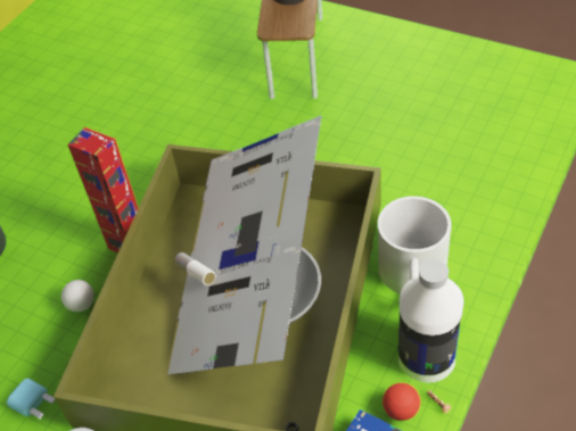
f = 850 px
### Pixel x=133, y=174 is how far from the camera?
125.3 cm

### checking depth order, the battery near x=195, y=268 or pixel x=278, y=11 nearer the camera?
the battery near x=195, y=268

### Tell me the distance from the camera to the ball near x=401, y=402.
93.3 cm

